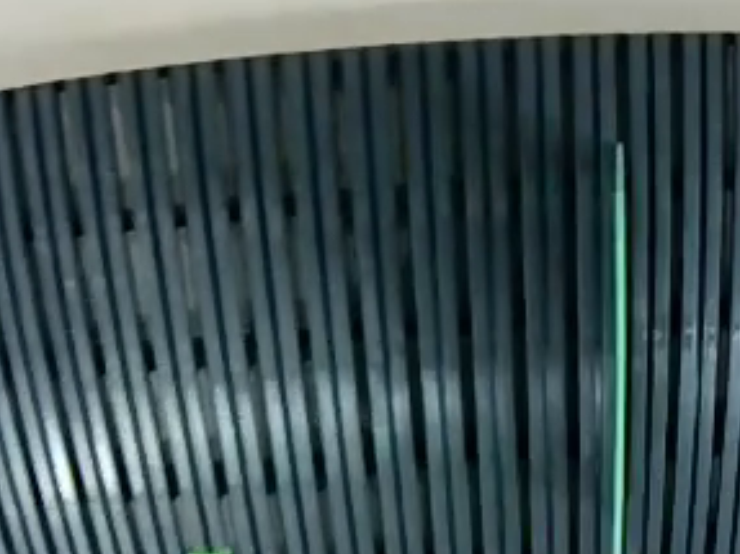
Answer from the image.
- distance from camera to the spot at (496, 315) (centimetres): 26.6
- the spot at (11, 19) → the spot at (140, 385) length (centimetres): 12.1
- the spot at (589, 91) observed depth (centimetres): 24.9
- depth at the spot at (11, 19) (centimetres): 26.8
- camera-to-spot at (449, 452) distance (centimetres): 28.0
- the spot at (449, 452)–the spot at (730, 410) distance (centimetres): 9.0
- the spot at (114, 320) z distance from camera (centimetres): 27.0
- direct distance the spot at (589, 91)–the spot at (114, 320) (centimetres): 15.3
